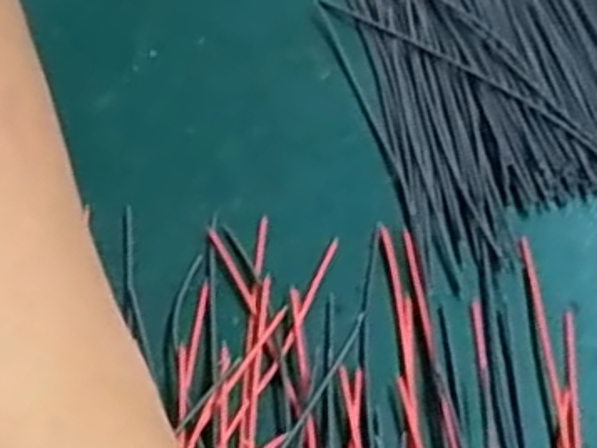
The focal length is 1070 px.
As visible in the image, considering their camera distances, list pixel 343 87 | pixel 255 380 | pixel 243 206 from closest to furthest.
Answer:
pixel 255 380 → pixel 243 206 → pixel 343 87

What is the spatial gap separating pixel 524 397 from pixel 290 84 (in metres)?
0.125

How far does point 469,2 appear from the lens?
0.362m

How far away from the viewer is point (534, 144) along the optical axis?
0.324 metres

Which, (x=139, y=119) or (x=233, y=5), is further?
(x=233, y=5)

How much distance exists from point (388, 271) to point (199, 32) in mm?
111

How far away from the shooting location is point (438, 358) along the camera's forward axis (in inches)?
11.13

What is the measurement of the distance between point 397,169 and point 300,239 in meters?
0.039

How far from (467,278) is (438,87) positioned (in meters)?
0.070

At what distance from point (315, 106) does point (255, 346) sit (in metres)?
0.092

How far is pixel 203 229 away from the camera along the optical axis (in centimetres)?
30.5

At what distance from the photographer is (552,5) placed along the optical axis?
1.179ft

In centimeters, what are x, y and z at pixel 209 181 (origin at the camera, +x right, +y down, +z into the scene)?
(-2.6, -1.3, 31.6)

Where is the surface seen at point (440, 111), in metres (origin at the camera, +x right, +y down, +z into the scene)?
(0.044, -0.035, 0.333)

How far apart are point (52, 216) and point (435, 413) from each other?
0.367ft

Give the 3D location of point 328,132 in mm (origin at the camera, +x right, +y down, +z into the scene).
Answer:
(9, -28, 331)

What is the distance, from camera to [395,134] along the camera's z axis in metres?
0.329

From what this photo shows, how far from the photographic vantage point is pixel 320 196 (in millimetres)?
314

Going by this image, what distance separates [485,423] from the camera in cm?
27.3

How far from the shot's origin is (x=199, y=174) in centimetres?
31.8

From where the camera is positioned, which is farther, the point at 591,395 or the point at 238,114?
the point at 238,114

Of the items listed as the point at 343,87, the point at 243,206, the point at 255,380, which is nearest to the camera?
the point at 255,380

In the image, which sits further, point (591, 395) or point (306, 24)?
point (306, 24)
